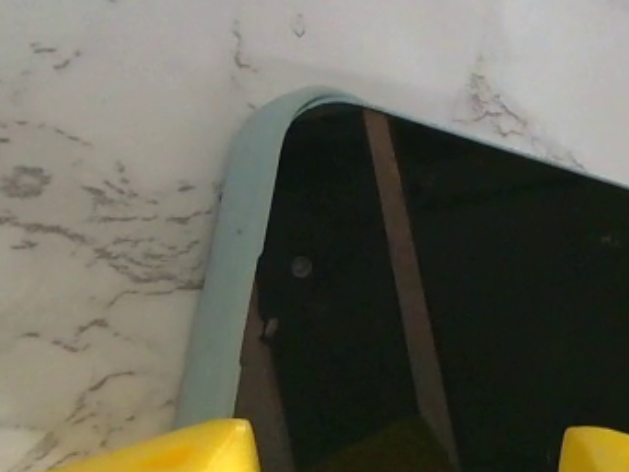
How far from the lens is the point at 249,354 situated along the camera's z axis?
3.88 inches

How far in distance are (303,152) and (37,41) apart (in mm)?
37

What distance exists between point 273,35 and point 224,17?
1.1 cm

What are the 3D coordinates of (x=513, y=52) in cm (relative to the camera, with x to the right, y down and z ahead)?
(5.2, -4.8, 18.5)

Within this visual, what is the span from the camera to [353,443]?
10.4 cm

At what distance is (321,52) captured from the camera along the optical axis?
0.132 metres

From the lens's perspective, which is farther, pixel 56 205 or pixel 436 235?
pixel 436 235

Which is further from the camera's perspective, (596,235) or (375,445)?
(596,235)

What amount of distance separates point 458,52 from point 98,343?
4.24 inches

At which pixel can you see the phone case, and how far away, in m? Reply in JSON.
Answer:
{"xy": [211, 297], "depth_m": 0.105}

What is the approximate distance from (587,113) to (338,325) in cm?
14.6

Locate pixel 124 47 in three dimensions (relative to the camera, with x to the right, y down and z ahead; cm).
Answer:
(-2.6, -2.6, 10.4)

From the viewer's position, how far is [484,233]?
0.390 feet

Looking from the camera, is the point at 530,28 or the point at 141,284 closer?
the point at 141,284

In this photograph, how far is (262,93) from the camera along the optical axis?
0.398 feet

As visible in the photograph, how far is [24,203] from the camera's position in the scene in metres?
0.092

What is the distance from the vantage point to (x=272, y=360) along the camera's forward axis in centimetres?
10.0

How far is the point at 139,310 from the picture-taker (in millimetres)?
101
